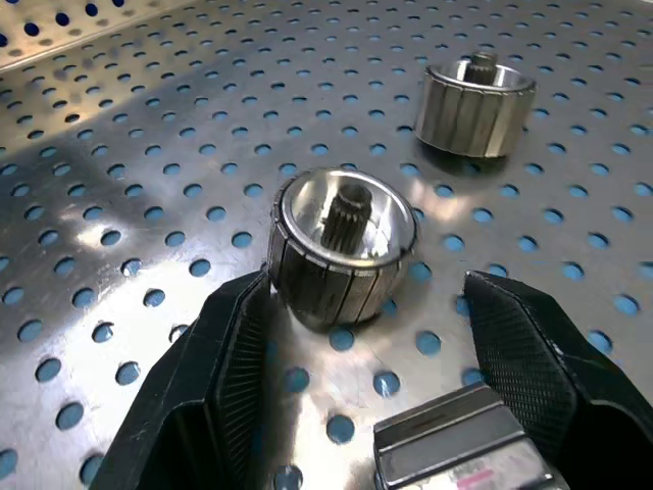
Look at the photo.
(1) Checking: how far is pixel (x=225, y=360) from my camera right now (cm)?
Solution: 6.8cm
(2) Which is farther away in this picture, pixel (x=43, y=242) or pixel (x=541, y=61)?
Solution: pixel (x=541, y=61)
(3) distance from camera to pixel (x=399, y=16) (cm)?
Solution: 21.7cm
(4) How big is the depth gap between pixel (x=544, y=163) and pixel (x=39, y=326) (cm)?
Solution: 3.5cm
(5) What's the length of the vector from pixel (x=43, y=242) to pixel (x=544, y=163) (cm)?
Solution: 17.0cm
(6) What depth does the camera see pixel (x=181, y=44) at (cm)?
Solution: 20.6cm
